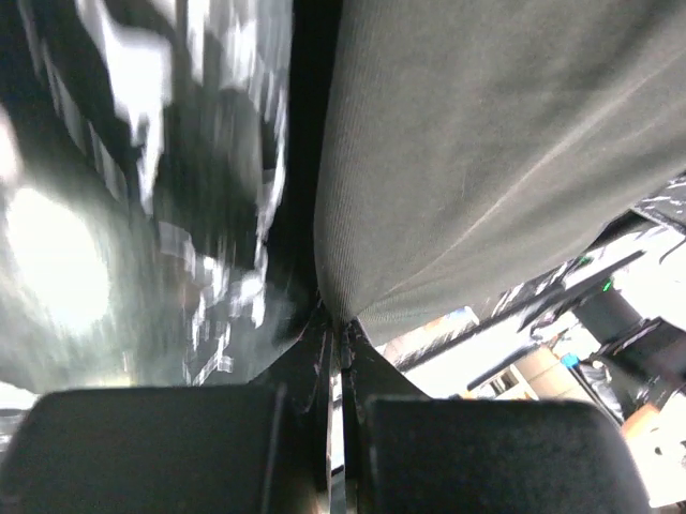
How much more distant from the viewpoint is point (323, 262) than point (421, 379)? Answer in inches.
1.3 inches

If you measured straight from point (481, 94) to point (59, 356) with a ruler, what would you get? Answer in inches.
4.8 inches

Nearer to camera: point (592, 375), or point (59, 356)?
point (59, 356)

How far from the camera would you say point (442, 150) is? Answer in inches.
4.5 inches

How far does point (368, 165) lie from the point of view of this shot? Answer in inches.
3.9 inches

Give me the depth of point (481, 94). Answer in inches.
4.1 inches

